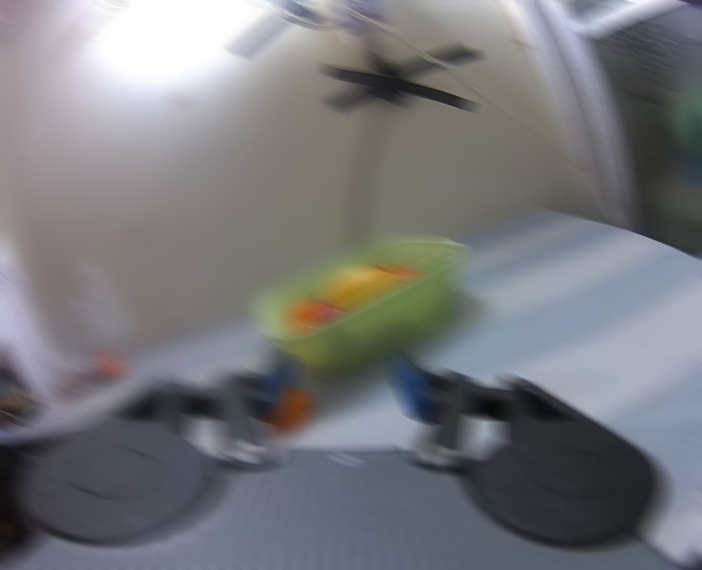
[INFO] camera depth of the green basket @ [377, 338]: 9.1 inches
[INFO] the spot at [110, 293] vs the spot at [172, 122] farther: the spot at [110, 293]
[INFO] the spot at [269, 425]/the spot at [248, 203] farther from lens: the spot at [248, 203]
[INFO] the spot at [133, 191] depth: 19.1 inches
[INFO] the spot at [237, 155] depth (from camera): 17.8 inches
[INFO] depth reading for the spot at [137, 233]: 20.2 inches
